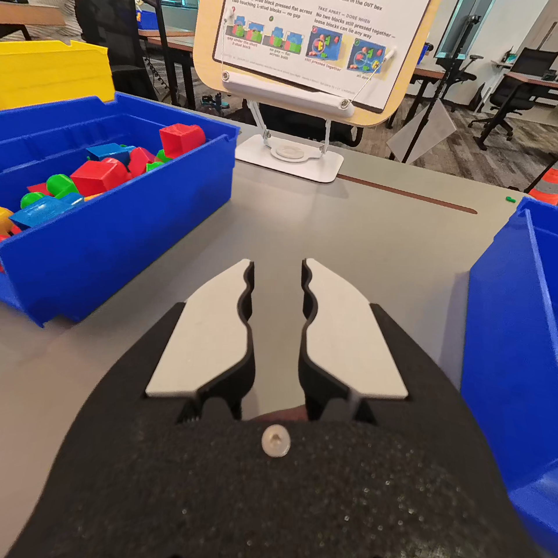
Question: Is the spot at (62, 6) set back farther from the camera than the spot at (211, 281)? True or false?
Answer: True.

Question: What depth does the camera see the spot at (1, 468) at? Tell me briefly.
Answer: Close to 14.6 cm.

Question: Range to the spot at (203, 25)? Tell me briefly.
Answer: Roughly 37.1 cm from the viewpoint.

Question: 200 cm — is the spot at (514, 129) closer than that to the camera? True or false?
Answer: False.

